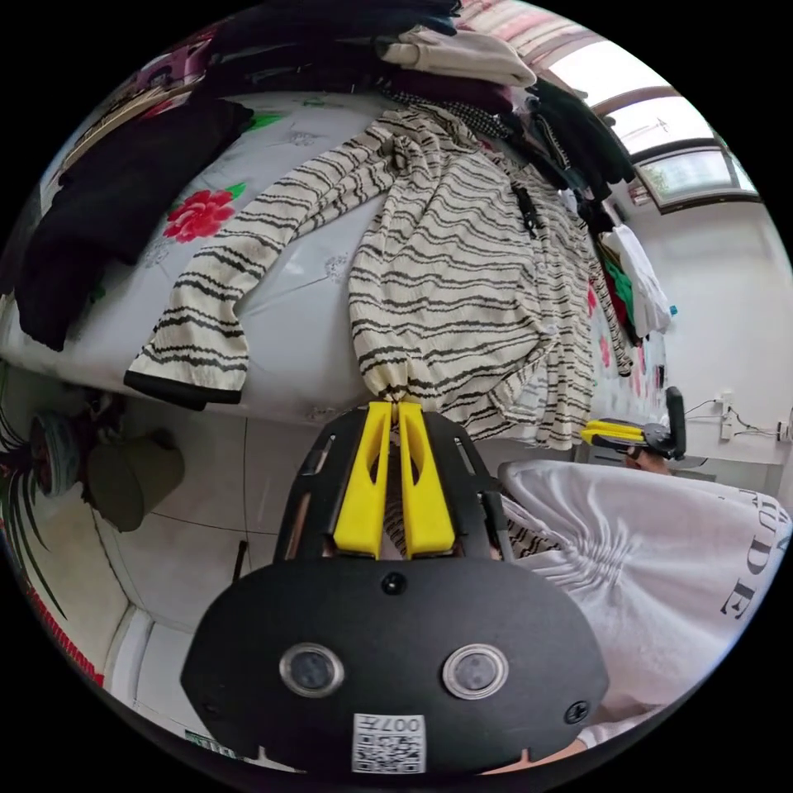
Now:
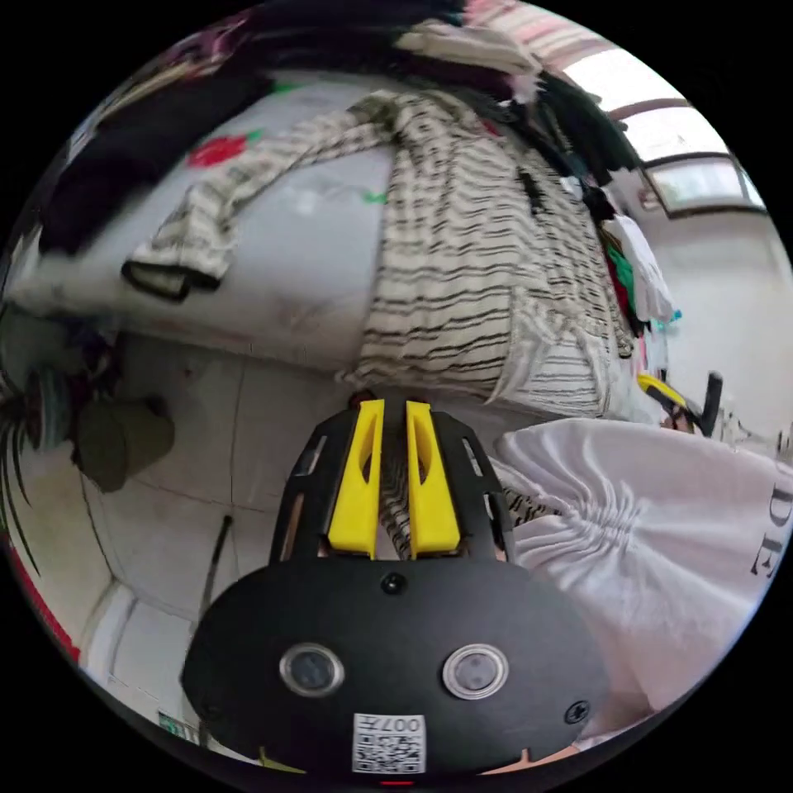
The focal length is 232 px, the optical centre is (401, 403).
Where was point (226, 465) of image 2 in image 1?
[239, 492]
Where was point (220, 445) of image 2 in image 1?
[231, 473]
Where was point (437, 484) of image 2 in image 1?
moved
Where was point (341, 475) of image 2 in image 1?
on the gripper
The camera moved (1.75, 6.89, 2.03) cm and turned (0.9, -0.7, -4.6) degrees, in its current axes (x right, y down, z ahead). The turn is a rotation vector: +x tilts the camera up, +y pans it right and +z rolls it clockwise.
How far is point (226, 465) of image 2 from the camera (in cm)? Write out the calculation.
Match in image 1: (239, 492)
Lens distortion: too large to triangulate
Depth by eye ≈ 72.1 cm
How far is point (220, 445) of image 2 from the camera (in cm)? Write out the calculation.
Match in image 1: (231, 473)
Lens distortion: too large to triangulate
Depth by eye ≈ 71.8 cm
